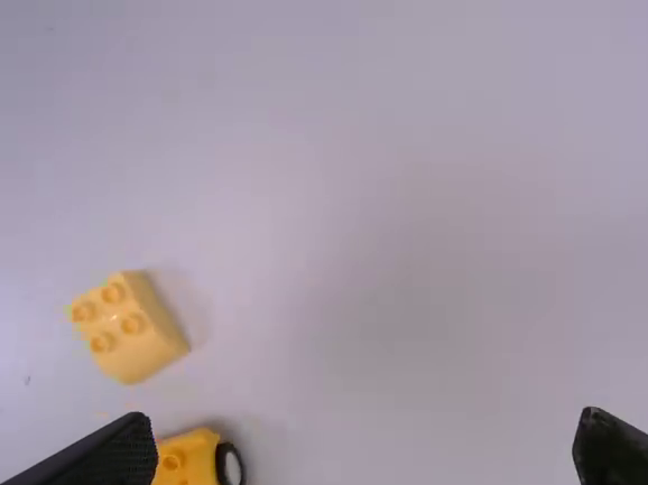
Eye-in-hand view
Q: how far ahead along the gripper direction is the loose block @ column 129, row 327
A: 0.095 m.
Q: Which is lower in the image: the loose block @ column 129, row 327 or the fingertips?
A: The fingertips.
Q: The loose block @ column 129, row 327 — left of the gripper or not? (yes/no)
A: Yes.
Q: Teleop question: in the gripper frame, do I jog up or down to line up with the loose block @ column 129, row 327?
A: Down.
